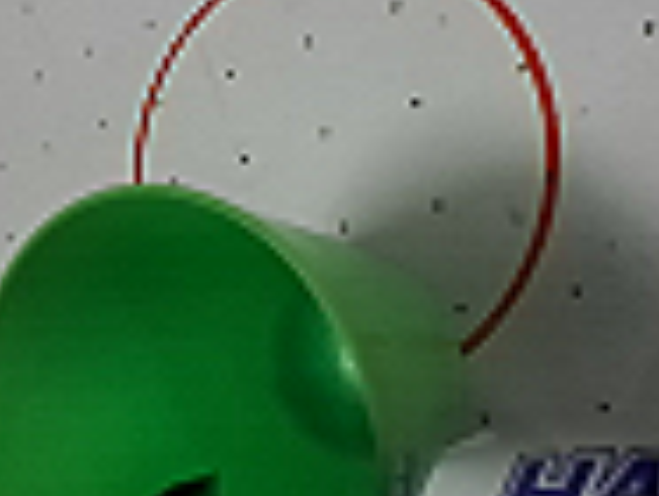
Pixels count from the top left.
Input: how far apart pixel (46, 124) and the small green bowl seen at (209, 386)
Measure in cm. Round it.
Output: 13 centimeters
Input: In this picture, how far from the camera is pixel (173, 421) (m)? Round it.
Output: 0.15 meters
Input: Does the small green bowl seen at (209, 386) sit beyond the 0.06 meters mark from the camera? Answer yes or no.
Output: Yes
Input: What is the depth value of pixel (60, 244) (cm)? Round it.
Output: 11 centimeters
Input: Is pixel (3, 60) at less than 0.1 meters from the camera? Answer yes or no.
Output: No
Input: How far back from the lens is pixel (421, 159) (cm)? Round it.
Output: 16 centimeters
